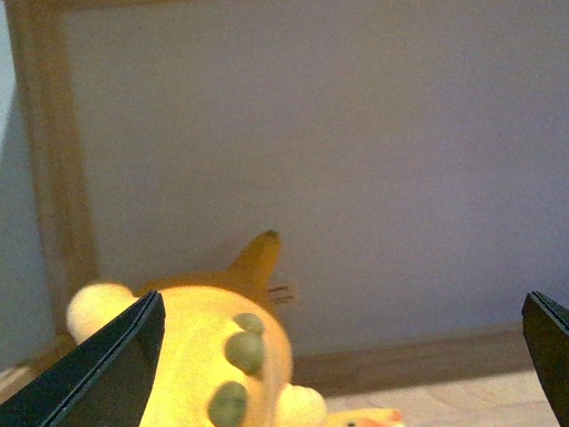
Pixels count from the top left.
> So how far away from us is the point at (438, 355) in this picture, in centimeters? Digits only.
45.6
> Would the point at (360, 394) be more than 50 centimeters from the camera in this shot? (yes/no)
No.
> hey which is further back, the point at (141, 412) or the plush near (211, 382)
plush near (211, 382)
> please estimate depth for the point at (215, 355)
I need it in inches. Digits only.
8.9
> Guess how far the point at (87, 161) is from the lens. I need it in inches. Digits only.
18.1
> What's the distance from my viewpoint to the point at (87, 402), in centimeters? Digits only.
7.3
